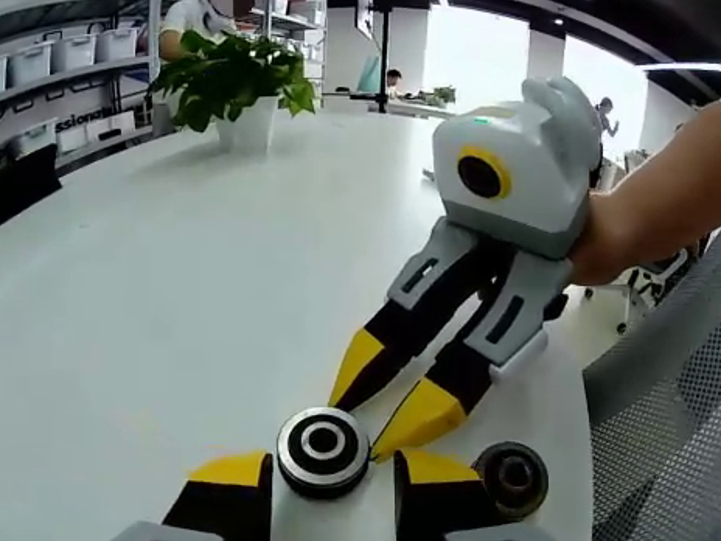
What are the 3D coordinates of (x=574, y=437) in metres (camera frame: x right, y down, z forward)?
(0.135, 0.099, 0.153)

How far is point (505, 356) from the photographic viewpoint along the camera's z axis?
5.08 inches

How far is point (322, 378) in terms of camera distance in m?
0.184

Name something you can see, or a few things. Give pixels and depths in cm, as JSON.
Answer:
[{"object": "wheel", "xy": [322, 450], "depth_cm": 12.7}]

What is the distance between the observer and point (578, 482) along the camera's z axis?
12.6 centimetres

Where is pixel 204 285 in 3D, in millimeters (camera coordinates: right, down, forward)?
(-130, 10, 252)

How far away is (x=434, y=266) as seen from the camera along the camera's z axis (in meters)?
0.179

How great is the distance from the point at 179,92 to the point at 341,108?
11.852ft

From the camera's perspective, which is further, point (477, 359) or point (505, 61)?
point (505, 61)

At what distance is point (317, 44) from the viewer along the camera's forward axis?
3.710 meters

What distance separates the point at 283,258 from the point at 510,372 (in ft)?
0.731

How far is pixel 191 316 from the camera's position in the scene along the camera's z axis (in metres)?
0.219

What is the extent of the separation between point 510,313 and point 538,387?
0.298ft

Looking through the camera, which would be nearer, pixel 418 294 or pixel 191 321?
pixel 418 294

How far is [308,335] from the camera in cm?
21.5

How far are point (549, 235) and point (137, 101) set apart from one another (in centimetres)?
298.7

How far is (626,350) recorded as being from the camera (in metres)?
0.178

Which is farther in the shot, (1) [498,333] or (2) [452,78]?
(2) [452,78]
